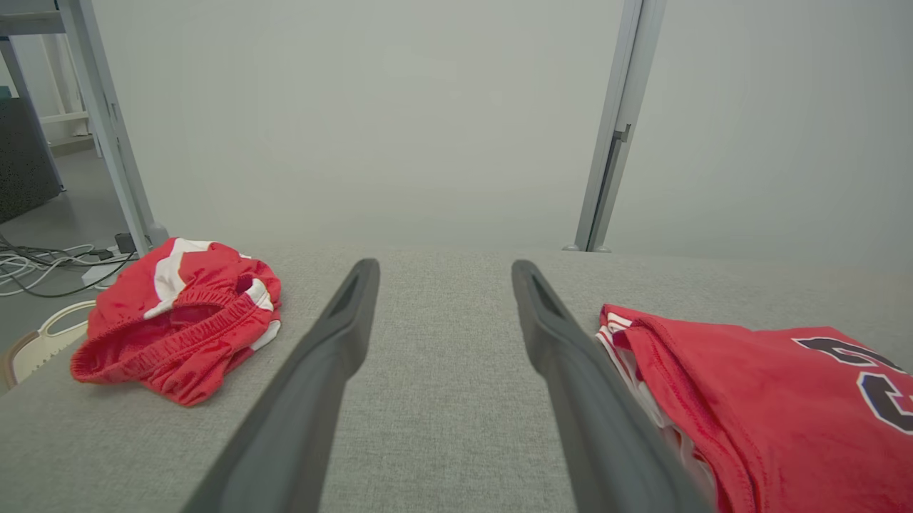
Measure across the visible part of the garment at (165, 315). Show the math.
Physical size ≈ 14.6 cm
Opposite edges: (97, 299), (271, 340)
Size in the image = √((271 − 97)² + (340 − 299)²) = 179 px
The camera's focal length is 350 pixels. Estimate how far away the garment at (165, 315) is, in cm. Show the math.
Distance = focal length × physical size / size in the image = 350 × 14.6 / 179 = 28.5 cm
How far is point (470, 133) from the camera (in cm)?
68.0
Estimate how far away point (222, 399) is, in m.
0.235
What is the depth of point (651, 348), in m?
0.242
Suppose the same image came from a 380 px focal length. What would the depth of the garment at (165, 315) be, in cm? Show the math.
Distance = focal length × physical size / size in the image = 380 × 14.6 / 179 = 31.0 cm
